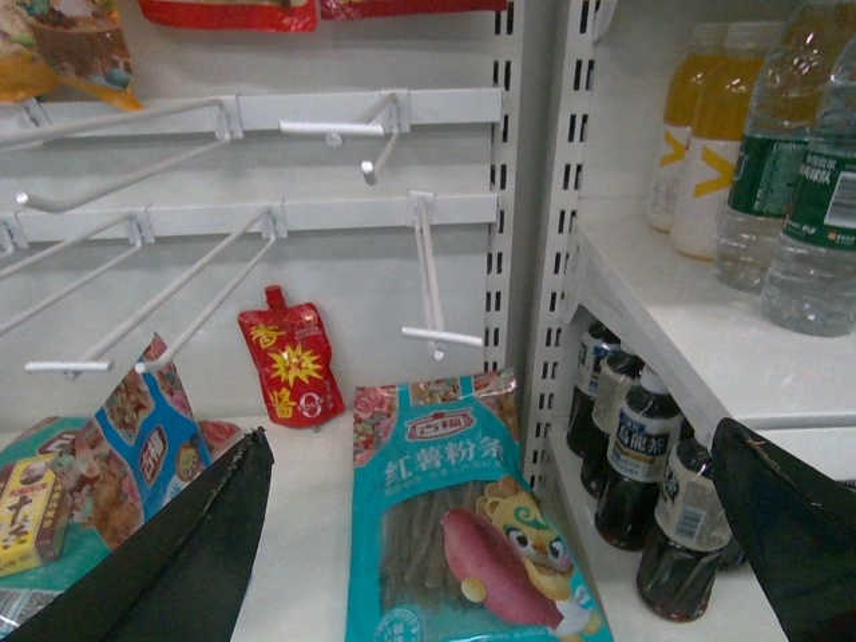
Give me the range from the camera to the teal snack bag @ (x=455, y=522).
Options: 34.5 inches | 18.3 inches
18.3 inches

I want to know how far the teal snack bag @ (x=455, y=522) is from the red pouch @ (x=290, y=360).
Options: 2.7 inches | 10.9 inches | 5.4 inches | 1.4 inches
10.9 inches

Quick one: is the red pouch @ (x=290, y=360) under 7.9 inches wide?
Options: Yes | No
Yes

